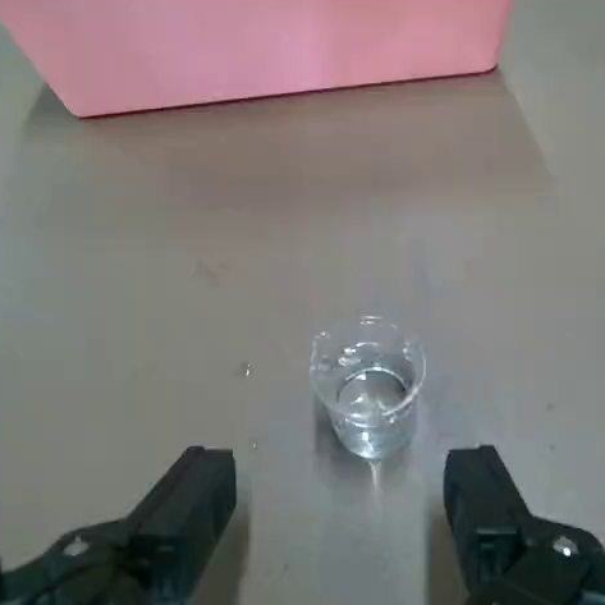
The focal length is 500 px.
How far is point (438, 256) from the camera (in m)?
0.251
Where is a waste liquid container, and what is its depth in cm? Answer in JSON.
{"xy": [257, 42], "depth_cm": 30.5}
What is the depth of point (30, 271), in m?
0.261
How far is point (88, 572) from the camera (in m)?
0.087
